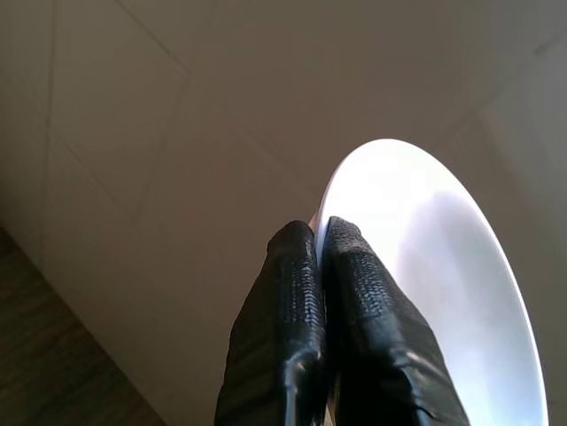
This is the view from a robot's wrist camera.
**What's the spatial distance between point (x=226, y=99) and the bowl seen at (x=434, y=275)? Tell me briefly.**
I get 205 mm.

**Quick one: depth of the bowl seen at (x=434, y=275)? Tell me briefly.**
Its depth is about 181 mm.

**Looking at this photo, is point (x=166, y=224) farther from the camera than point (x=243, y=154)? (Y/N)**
Y

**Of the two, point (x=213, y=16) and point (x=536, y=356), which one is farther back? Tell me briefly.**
Point (x=213, y=16) is deeper.

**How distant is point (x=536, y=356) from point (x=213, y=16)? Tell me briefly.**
Somewhere around 289 mm.

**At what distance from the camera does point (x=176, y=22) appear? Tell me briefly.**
Estimated at 287 mm.

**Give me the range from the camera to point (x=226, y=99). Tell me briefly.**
Estimated at 291 mm.

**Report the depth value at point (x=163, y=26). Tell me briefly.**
Depth: 296 mm.

